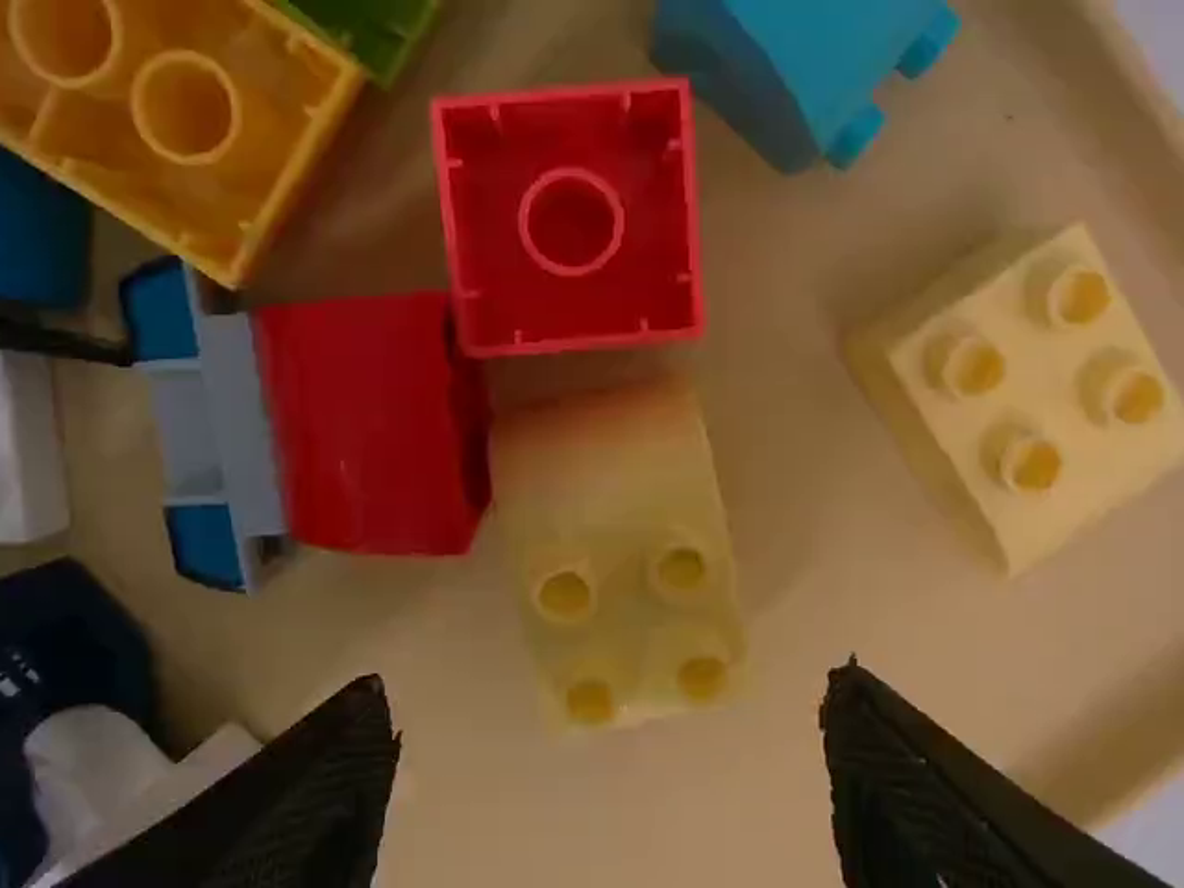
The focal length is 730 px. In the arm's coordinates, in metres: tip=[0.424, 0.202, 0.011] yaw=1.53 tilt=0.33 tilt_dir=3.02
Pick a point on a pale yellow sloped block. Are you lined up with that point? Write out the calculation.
Pale yellow sloped block: at (620, 557)
Spot straight below the gripper: (609, 682)
Error right in the picture ≈ 0.002 m
Error up in the picture ≈ 0.019 m
Picture right, in the arm's axes = (cos(yaw), sin(yaw)) = (cos(1.53), sin(1.53)) = (0.041, 0.999)
Picture up, in the arm's axes = (-sin(yaw), cos(yaw)) = (-0.999, 0.041)
Move = error right × picture right + error up × picture up = 0.002 × (0.041, 0.999) + 0.019 × (-0.999, 0.041) = (-0.019, 0.003) m
Target = tip + move = (0.424, 0.202) + (-0.019, 0.003) = (0.405, 0.205) m
Length of the move = √((-0.019)² + 0.003²) = 0.019 m
Lined up (within 0.02 m)? 0.019 < 0.02, so yes
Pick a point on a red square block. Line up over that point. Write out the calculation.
Red square block: at (570, 221)
Spot straight below the gripper: (609, 682)
Error right in the picture ≈ -0.005 m
Error up in the picture ≈ 0.065 m
Picture right, in the arm's axes = (cos(yaw), sin(yaw)) = (cos(1.53), sin(1.53)) = (0.041, 0.999)
Picture up, in the arm's axes = (-sin(yaw), cos(yaw)) = (-0.999, 0.041)
Move = error right × picture right + error up × picture up = -0.005 × (0.041, 0.999) + 0.065 × (-0.999, 0.041) = (-0.065, -0.002) m
Target = tip + move = (0.424, 0.202) + (-0.065, -0.002) = (0.359, 0.200) m
Length of the move = √((-0.065)² + (-0.002)²) = 0.065 m
Lined up before moving (within 0.02 m)? 0.065 ≥ 0.02, so no
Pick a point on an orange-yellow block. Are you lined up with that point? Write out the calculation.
Orange-yellow block: at (187, 111)
Spot straight below the gripper: (609, 682)
Error right in the picture ≈ -0.053 m
Error up in the picture ≈ 0.079 m
Picture right, in the arm's axes = (cos(yaw), sin(yaw)) = (cos(1.53), sin(1.53)) = (0.041, 0.999)
Picture up, in the arm's axes = (-sin(yaw), cos(yaw)) = (-0.999, 0.041)
Move = error right × picture right + error up × picture up = -0.053 × (0.041, 0.999) + 0.079 × (-0.999, 0.041) = (-0.081, -0.050) m
Target = tip + move = (0.424, 0.202) + (-0.081, -0.050) = (0.343, 0.152) m
Length of the move = √((-0.081)² + (-0.050)²) = 0.095 m
Lined up (within 0.02 m)? 0.095 ≥ 0.02, so no
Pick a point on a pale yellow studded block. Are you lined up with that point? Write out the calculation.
Pale yellow studded block: at (1018, 396)
Spot straight below the gripper: (609, 682)
Error right in the picture ≈ 0.058 m
Error up in the picture ≈ 0.040 m
Picture right, in the arm's axes = (cos(yaw), sin(yaw)) = (cos(1.53), sin(1.53)) = (0.041, 0.999)
Picture up, in the arm's axes = (-sin(yaw), cos(yaw)) = (-0.999, 0.041)
Move = error right × picture right + error up × picture up = 0.058 × (0.041, 0.999) + 0.040 × (-0.999, 0.041) = (-0.038, 0.060) m
Target = tip + move = (0.424, 0.202) + (-0.038, 0.060) = (0.386, 0.262) m
Length of the move = √((-0.038)² + 0.060²) = 0.071 m
Lined up (within 0.02 m)? 0.071 ≥ 0.02, so no
